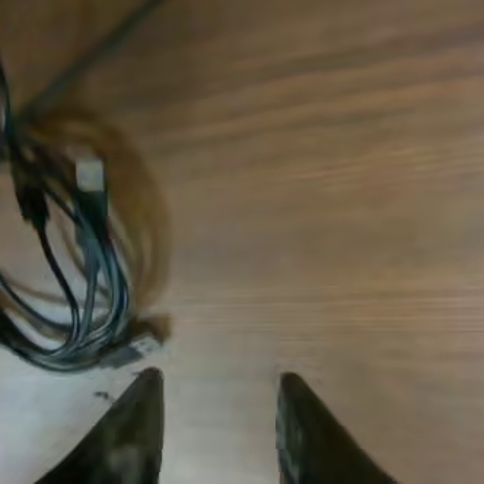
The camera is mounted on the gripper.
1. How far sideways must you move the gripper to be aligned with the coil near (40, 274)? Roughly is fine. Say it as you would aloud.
ninety-eight millimetres to the left
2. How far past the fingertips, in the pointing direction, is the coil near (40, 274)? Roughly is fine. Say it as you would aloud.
one hundred forty-two millimetres
